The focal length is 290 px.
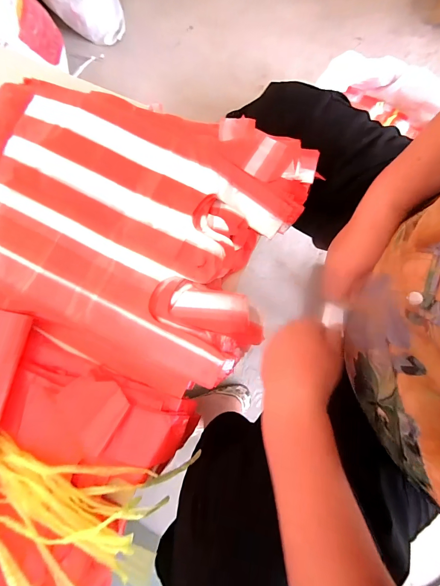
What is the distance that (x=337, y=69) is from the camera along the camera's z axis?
692 mm

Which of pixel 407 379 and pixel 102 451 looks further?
pixel 102 451

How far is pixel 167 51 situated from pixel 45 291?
0.99 m

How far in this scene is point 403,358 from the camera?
0.759ft

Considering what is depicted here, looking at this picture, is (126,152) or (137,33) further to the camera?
(137,33)

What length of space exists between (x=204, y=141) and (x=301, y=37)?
0.96 m

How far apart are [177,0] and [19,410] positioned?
1.44 metres

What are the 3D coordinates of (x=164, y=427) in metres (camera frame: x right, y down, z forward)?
(-0.076, 0.177, 0.420)

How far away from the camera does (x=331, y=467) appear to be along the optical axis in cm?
26.8

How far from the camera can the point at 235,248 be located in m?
0.43

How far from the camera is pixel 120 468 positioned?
1.350 feet

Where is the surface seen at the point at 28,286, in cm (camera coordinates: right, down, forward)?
(-27.0, -1.5, 42.1)

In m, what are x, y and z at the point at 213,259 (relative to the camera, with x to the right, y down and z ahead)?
(-0.009, -0.052, 0.401)

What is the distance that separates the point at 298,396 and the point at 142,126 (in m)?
0.43

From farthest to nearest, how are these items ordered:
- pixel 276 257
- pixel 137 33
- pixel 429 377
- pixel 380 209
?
1. pixel 137 33
2. pixel 276 257
3. pixel 380 209
4. pixel 429 377

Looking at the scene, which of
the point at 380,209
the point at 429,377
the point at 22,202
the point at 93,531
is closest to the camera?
the point at 429,377

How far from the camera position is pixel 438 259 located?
0.21 metres

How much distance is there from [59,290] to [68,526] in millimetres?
287

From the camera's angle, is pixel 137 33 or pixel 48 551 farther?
pixel 137 33

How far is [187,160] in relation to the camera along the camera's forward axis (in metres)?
0.43

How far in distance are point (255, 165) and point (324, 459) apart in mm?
376

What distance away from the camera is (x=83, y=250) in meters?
0.43

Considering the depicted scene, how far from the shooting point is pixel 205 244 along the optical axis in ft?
1.35
